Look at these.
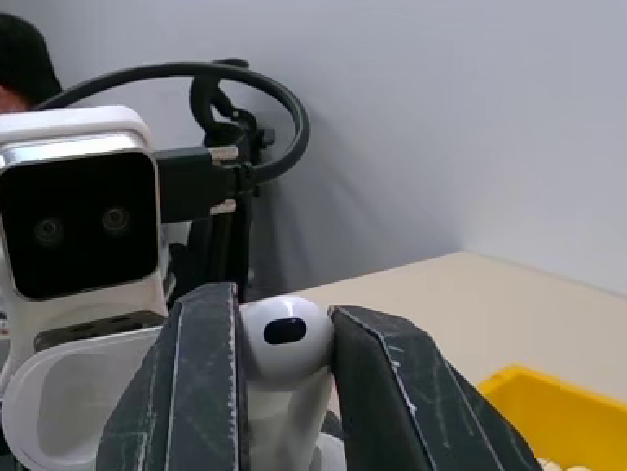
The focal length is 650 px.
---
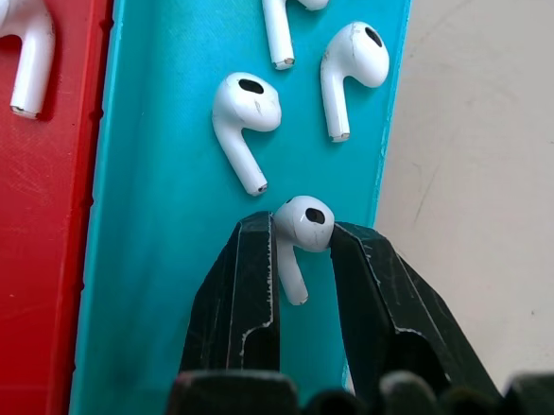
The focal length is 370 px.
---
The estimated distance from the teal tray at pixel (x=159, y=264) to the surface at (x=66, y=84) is 0.05 m.
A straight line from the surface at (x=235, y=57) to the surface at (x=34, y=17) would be 0.05 m long.
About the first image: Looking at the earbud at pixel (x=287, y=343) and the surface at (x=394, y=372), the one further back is the earbud at pixel (x=287, y=343).
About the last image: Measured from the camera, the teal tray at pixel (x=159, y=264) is 0.10 m away.
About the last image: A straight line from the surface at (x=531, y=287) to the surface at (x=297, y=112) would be 0.10 m long.
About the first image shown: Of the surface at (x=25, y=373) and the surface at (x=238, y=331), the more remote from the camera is the surface at (x=25, y=373).
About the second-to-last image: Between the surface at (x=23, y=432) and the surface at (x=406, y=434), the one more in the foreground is the surface at (x=406, y=434).
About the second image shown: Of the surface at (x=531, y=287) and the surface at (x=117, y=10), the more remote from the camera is the surface at (x=531, y=287).
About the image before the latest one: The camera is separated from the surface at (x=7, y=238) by 0.14 m.
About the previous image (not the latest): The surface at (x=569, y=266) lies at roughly 0.83 m from the camera.
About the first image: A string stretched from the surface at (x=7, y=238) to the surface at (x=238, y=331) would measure 0.09 m.
